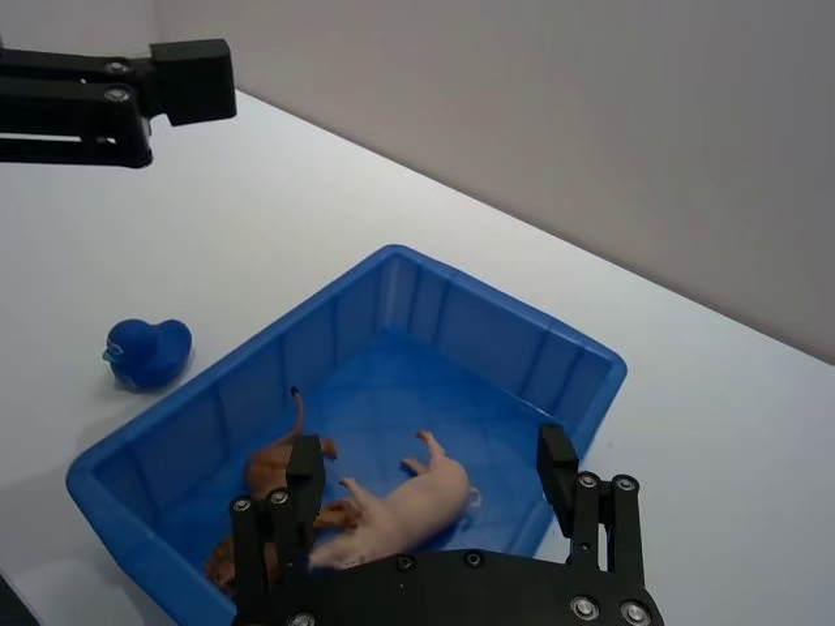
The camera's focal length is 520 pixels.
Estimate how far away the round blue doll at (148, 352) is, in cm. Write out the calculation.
Actual size ≈ 4.5 cm
Edges: (148, 322), (148, 390)
Size in pixels = 390 - 322 = 68 px
Depth = focal length × actual size / size in pixels = 520 × 4.5 / 68 = 34.4 cm
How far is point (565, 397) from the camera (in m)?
0.34
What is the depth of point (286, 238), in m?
0.48
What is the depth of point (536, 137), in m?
0.51
